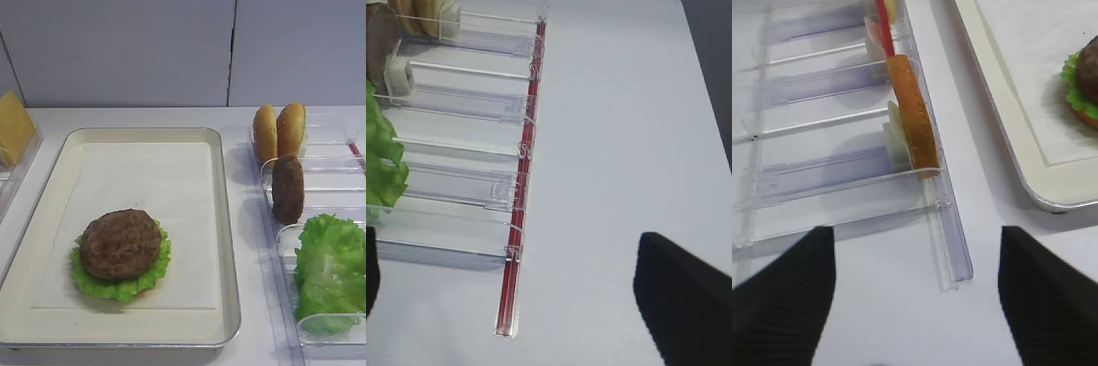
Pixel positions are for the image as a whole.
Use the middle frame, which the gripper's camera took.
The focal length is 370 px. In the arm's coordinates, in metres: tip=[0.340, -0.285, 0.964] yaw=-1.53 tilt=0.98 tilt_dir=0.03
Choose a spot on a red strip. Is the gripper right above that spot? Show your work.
Red strip: at (522, 191)
Where the gripper would land: (506, 345)
Error right in the image ≈ 0.014 m
Error up in the image ≈ 0.128 m
Image right, in the arm's axes = (cos(yaw), sin(yaw)) = (cos(-1.53), sin(-1.53)) = (0.041, -0.999)
Image up, in the arm's axes = (-sin(yaw), cos(yaw)) = (0.999, 0.041)
Move = error right × image right + error up × image up = 0.014 × (0.041, -0.999) + 0.128 × (0.999, 0.041) = (0.128, -0.009) m
New position = tip + move = (0.340, -0.285) + (0.128, -0.009) = (0.468, -0.294) m
Length of the move = √(0.128² + (-0.009)²) = 0.128 m
Lined up (within 0.02 m)? 0.128 ≥ 0.02, so no
